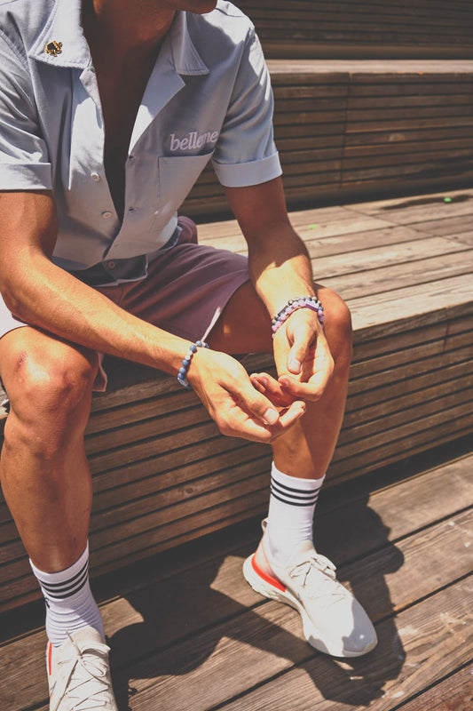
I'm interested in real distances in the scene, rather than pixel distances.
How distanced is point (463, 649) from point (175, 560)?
0.68m

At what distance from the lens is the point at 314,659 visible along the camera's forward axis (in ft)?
4.35

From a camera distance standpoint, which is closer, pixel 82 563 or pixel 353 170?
pixel 82 563

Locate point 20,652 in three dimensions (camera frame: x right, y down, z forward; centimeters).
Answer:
(-45, 62, 134)

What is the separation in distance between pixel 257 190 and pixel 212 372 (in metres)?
0.48

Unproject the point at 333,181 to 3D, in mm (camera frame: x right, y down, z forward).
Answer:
(430, -771, 2855)

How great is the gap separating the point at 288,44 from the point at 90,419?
2895 millimetres

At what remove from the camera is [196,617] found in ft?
4.67

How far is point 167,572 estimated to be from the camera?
1552 mm

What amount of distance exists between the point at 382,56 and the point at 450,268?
101 inches

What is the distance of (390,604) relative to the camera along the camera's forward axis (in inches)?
57.5

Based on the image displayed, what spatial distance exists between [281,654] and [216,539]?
0.39 metres

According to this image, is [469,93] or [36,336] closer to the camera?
[36,336]

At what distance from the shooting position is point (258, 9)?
331cm

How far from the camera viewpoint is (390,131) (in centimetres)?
291

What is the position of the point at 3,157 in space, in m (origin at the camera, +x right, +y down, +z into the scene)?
(-0.38, -0.32, 1.05)

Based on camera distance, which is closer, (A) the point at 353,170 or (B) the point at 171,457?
(B) the point at 171,457

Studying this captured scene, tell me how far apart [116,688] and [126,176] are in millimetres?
989

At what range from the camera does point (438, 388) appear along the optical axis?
6.23 ft

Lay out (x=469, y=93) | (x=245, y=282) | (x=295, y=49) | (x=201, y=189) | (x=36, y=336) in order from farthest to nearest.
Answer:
1. (x=295, y=49)
2. (x=469, y=93)
3. (x=201, y=189)
4. (x=245, y=282)
5. (x=36, y=336)

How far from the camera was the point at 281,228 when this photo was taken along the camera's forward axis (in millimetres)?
1384

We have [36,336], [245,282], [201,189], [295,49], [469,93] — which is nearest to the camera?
[36,336]

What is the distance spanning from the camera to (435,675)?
130 cm
